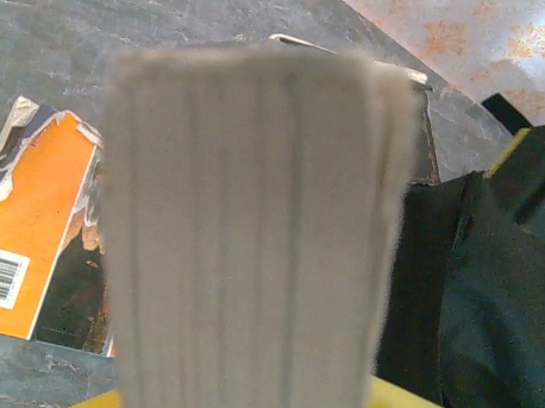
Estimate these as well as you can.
Determine whether the bag at (527, 297) is positioned farther from the camera than pixel (50, 170). Write 1 for yes and 0 for no.
1
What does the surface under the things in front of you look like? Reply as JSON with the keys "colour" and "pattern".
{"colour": "grey", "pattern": "mottled, stone-like"}
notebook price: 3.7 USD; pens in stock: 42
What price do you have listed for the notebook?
3.7 USD
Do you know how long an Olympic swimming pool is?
50 metres
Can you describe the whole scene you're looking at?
A pale, ribbed object is very close to the camera and out of focus, hiding much of the view. Behind it, a worn orange and dark item with a barcode lies to the left, and dark fabric-like material with some yellow is to the right. A lighter patterned area shows in the top right corner.
Can you tell how far pixel (445, 161) is from the camera? No need to be exact.
Around 572 millimetres
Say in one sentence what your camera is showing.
A blurry, pale grey-beige ribbed object fills the middle of the view, with a torn orange item on the left and dark material on the right.
